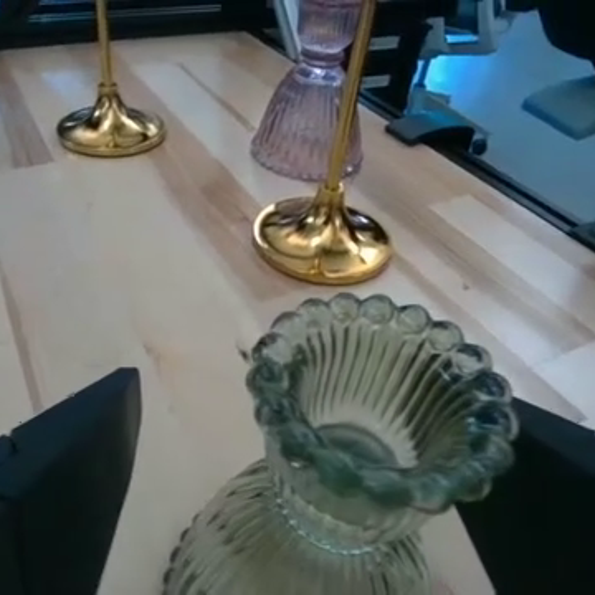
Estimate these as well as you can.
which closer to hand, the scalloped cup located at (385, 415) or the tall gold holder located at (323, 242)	scalloped cup
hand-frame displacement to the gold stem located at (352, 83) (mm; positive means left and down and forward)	[-36, -65, +135]
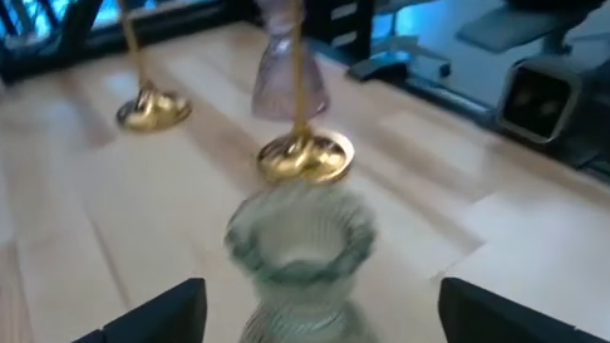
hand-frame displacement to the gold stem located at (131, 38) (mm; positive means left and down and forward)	[+141, -89, +267]
